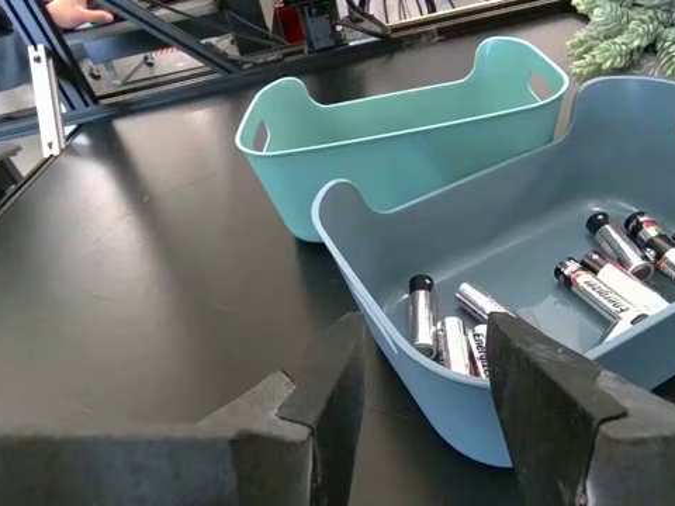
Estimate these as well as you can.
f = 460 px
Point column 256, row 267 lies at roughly 30.8 centimeters from the camera.
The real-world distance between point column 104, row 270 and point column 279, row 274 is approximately 14.0 centimeters.
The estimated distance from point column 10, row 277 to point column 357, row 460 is 31.4 centimeters.
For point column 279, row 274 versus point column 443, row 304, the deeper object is point column 279, row 274.
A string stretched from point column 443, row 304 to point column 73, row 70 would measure 63.2 centimeters.
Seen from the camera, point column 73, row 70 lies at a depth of 64.1 centimeters.
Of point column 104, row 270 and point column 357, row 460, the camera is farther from point column 104, row 270.
